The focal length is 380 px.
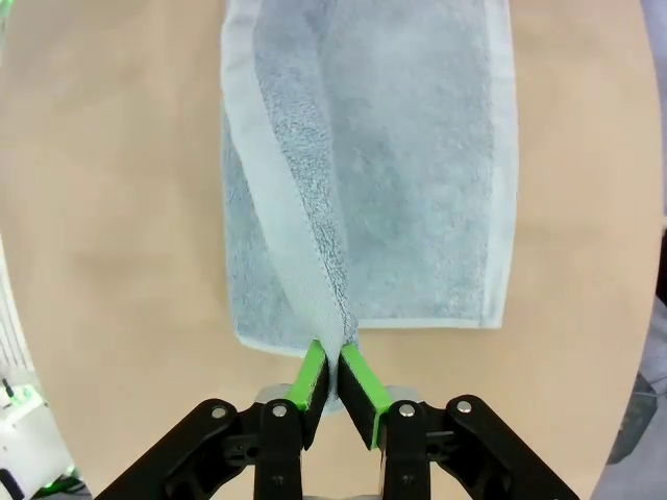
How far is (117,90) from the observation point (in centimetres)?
23.3

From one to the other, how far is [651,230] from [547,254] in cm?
10.8

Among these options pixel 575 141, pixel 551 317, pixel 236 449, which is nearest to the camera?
pixel 236 449

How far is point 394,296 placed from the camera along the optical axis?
251mm

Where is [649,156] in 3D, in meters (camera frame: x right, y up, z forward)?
(0.248, 0.080, 0.214)

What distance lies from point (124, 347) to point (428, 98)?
30.2cm

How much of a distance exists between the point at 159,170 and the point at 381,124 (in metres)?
0.157

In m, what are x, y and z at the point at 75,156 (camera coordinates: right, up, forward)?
(-0.210, 0.082, 0.246)

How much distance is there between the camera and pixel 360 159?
234 millimetres

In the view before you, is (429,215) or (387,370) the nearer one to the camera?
(429,215)

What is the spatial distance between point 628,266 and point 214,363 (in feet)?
1.100

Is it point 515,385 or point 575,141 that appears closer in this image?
point 575,141

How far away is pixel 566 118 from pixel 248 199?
227mm

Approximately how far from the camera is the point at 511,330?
25.0 centimetres

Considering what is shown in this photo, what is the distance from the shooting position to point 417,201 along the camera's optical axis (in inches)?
9.31

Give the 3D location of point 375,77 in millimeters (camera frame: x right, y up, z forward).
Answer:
(26, 115, 221)

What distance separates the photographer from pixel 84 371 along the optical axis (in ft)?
0.949

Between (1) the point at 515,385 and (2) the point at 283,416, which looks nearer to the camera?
(2) the point at 283,416

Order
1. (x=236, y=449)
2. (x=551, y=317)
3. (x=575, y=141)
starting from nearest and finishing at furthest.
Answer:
(x=236, y=449) < (x=575, y=141) < (x=551, y=317)

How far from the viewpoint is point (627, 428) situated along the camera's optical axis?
76.4 cm

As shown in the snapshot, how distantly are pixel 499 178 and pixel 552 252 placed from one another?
0.220 ft

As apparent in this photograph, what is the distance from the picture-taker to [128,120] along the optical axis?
23.8 centimetres

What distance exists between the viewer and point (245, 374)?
27.3cm
